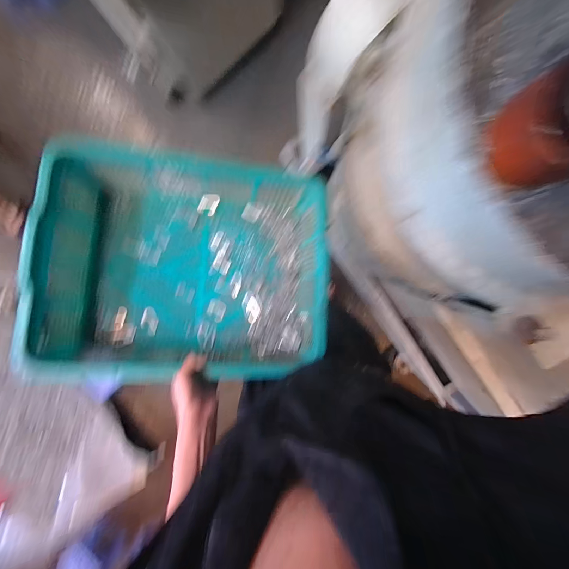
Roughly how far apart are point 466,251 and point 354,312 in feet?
3.11

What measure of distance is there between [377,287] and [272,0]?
4.355ft

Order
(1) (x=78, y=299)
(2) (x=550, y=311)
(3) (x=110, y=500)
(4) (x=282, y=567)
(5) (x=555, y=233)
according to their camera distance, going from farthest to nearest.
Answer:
(3) (x=110, y=500), (1) (x=78, y=299), (5) (x=555, y=233), (2) (x=550, y=311), (4) (x=282, y=567)

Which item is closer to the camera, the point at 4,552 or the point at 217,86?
the point at 217,86

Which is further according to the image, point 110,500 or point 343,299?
point 110,500

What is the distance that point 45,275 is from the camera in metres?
0.38

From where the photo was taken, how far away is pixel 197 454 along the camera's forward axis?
1.101 ft

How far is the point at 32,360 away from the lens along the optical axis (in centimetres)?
36.4

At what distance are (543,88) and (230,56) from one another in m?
1.41

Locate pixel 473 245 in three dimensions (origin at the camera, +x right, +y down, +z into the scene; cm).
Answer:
(25.7, -5.3, 33.0)

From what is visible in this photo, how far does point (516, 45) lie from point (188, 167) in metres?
0.66

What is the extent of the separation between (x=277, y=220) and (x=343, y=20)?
17.37 inches

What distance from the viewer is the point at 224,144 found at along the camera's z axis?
1.53 m

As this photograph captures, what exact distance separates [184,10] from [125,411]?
2.01 m

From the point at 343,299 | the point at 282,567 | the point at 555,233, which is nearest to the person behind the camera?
the point at 282,567

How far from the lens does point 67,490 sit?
145.4 cm

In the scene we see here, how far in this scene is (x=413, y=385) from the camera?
1199 millimetres

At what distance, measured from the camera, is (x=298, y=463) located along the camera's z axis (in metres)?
0.21

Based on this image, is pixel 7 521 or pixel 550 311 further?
pixel 7 521

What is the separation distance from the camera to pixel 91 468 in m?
1.41

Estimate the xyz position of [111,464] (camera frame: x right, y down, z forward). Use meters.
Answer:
(-1.000, 1.037, 1.401)

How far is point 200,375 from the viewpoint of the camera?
1.289 feet

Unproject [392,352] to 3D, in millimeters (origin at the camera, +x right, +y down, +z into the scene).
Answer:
(560, 352, 1252)
